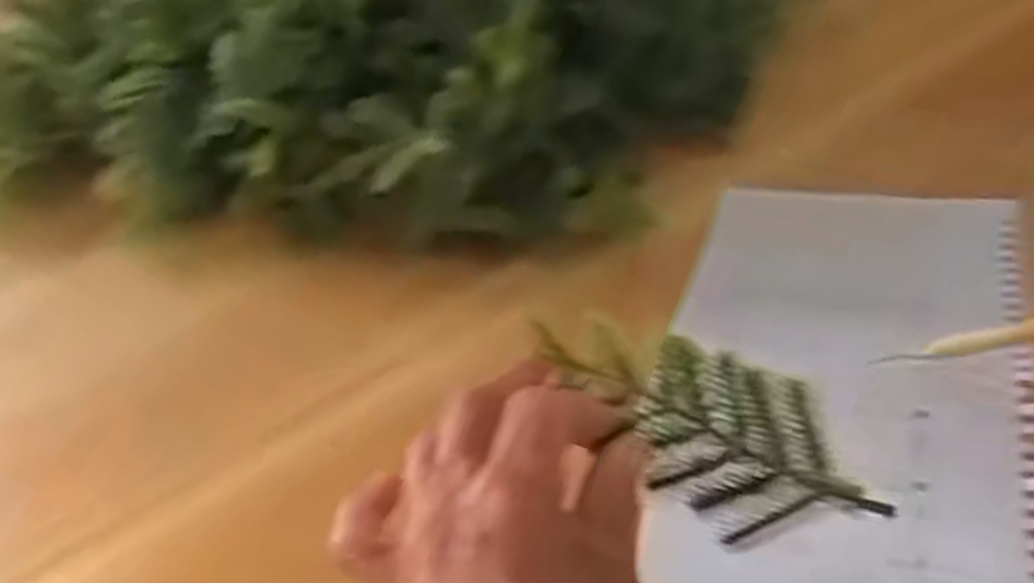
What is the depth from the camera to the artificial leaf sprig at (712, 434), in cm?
31.9
